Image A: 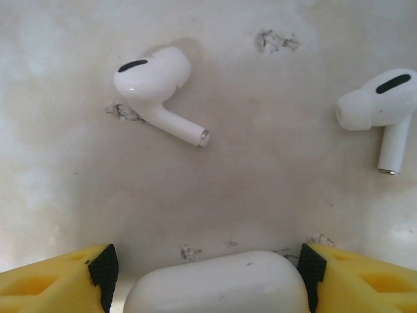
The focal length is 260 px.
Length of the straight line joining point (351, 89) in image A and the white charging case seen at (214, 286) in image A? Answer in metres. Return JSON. {"answer_m": 0.075}
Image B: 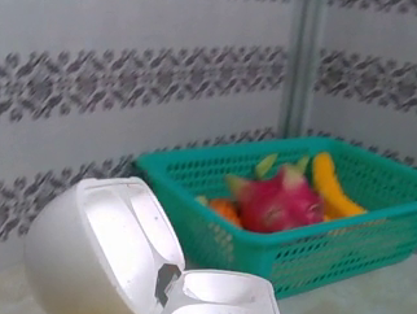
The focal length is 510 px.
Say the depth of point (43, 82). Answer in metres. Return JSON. {"answer_m": 0.552}
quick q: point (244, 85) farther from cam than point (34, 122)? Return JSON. {"answer": true}
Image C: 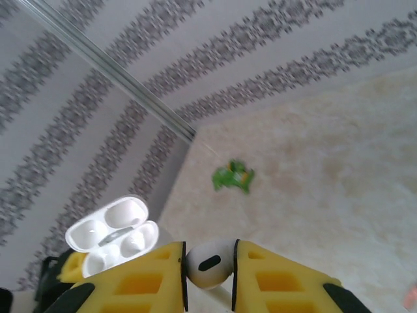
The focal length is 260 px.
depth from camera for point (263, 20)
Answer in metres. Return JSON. {"answer_m": 0.495}
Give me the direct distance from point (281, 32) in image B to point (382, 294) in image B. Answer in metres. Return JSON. {"answer_m": 0.439}
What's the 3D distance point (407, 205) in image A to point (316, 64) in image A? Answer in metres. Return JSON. {"answer_m": 0.059}
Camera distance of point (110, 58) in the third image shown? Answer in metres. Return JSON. {"answer_m": 0.740}
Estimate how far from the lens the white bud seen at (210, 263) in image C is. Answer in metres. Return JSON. {"answer_m": 0.088}
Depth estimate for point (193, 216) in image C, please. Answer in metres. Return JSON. {"answer_m": 0.659}
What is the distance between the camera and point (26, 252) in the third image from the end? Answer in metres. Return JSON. {"answer_m": 0.093}
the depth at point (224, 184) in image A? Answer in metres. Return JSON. {"answer_m": 0.089}
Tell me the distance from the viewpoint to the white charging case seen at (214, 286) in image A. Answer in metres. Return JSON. {"answer_m": 0.072}
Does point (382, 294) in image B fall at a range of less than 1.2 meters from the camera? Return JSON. {"answer": true}
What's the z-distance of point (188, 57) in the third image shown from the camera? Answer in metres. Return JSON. {"answer_m": 0.638}
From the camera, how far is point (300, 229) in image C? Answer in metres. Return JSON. {"answer_m": 0.443}
